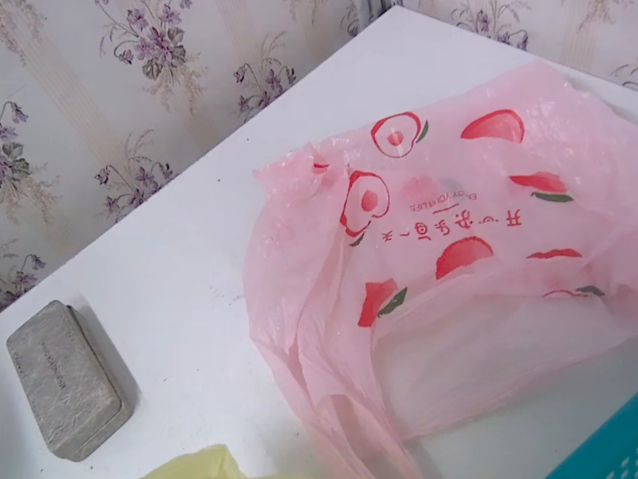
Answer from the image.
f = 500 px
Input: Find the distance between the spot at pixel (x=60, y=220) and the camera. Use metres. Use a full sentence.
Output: Seen from the camera, the spot at pixel (x=60, y=220) lies at a depth of 0.649 metres.
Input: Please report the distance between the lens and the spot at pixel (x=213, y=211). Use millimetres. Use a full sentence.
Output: The distance from the camera to the spot at pixel (x=213, y=211) is 580 millimetres.
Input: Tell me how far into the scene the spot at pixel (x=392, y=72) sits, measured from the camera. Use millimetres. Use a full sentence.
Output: From the viewpoint of this photo, the spot at pixel (x=392, y=72) is 646 millimetres away.
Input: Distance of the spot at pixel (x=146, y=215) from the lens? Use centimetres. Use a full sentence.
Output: In camera coordinates, the spot at pixel (x=146, y=215) has a depth of 60.9 centimetres.
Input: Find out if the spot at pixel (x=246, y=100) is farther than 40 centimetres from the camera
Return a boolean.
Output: true
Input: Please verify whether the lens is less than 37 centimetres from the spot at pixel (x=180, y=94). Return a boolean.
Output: false
